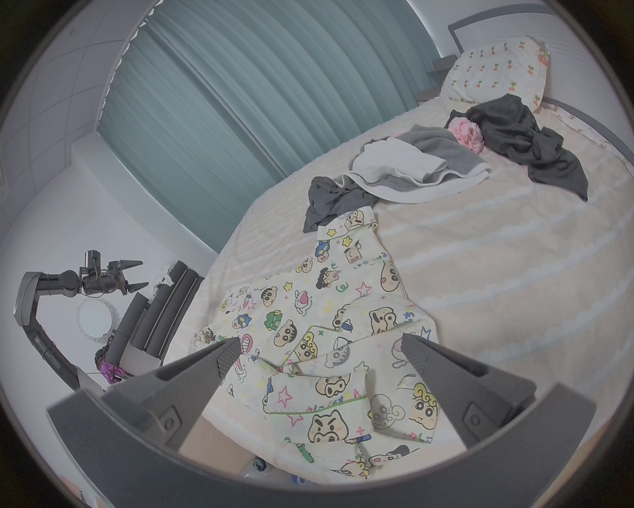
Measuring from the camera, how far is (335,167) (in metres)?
0.764

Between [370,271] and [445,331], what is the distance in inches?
5.29

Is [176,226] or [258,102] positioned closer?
[258,102]

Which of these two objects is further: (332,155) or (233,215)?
(233,215)

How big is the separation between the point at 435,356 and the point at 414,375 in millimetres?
130

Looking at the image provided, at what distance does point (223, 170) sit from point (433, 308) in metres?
1.945

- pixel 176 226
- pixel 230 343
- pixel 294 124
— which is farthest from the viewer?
pixel 176 226

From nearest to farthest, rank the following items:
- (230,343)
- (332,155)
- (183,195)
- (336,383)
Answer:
(230,343) < (336,383) < (332,155) < (183,195)

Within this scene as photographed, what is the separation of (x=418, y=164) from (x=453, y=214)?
142 millimetres

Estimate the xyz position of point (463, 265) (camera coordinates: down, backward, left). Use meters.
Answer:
(0.016, -0.190, -0.202)

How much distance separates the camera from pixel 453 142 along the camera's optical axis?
0.895 feet

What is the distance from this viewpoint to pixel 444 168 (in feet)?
0.934

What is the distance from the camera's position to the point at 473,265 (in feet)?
0.591

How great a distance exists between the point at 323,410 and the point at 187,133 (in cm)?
214.5

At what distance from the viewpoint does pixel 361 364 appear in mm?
191

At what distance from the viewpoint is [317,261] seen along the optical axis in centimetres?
36.9

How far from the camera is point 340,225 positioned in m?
0.388

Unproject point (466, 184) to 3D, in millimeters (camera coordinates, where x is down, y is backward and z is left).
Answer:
(-136, -253, -293)

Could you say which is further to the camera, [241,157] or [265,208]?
[241,157]

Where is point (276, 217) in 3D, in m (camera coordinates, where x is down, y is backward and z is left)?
(-0.175, -0.786, 0.189)

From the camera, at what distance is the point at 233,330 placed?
0.392 m

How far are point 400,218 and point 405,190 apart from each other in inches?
2.96

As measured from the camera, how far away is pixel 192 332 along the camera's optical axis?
559 mm
